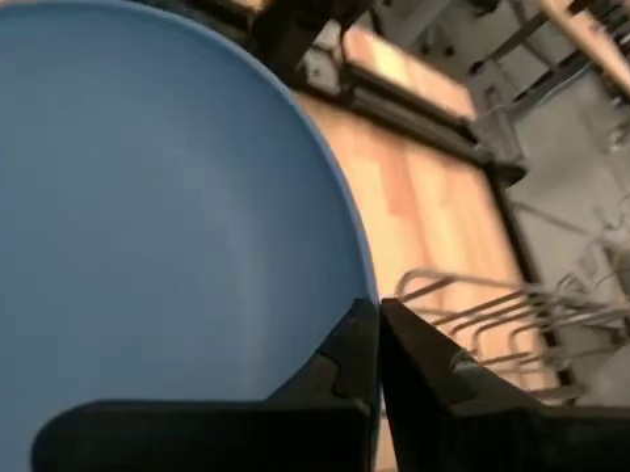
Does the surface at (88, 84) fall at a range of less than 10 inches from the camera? Yes
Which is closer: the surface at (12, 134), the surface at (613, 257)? The surface at (12, 134)
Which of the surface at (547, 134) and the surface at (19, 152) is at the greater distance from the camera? The surface at (547, 134)
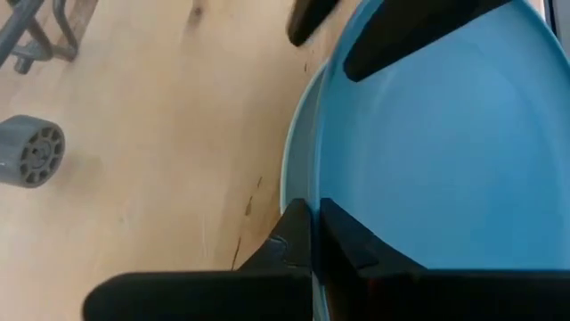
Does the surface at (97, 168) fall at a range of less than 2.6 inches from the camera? No
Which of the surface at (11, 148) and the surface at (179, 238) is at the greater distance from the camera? The surface at (179, 238)
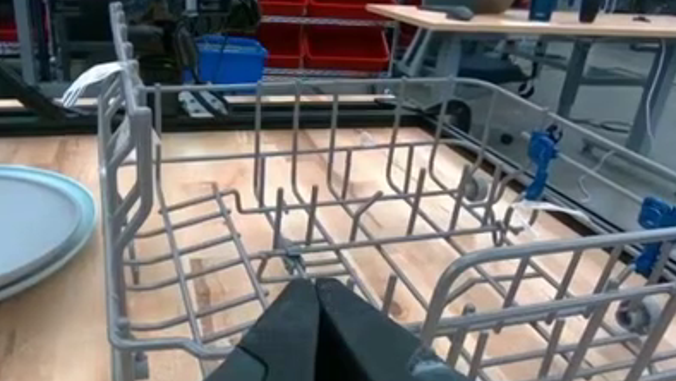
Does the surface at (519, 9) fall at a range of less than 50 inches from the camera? No
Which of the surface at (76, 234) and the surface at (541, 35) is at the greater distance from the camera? The surface at (541, 35)
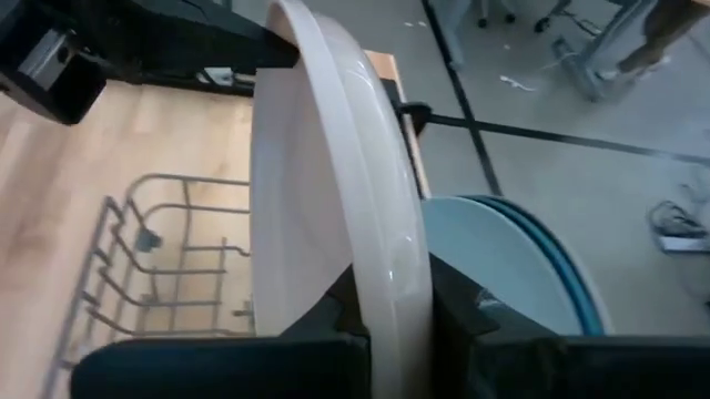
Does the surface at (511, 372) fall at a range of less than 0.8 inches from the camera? No
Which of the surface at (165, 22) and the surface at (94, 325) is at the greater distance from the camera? The surface at (94, 325)
